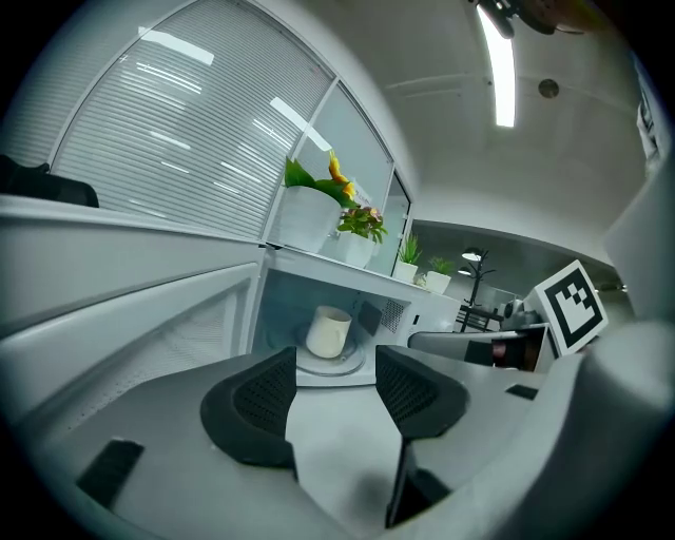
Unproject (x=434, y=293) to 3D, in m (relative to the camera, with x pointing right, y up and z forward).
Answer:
(0.206, -0.053, 0.312)

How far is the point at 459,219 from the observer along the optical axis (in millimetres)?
2092

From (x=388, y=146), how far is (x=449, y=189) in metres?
1.504

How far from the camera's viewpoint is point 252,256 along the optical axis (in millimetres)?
146

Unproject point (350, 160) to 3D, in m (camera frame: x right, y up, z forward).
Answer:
(0.099, 0.881, 1.142)

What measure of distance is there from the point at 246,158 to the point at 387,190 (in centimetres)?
150.7

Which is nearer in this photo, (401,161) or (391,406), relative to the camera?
(391,406)

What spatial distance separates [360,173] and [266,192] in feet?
2.886

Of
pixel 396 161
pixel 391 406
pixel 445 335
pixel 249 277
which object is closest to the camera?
pixel 391 406

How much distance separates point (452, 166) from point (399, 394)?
11.385 feet

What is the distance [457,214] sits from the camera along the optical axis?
6.948 ft

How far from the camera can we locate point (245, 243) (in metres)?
0.118

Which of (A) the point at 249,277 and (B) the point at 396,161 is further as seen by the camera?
(B) the point at 396,161

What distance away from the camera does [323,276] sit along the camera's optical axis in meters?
0.239

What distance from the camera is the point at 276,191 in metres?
0.789

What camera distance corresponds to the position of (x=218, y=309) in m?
0.118

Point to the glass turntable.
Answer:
(359, 365)

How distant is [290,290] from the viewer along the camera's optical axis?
0.482 m
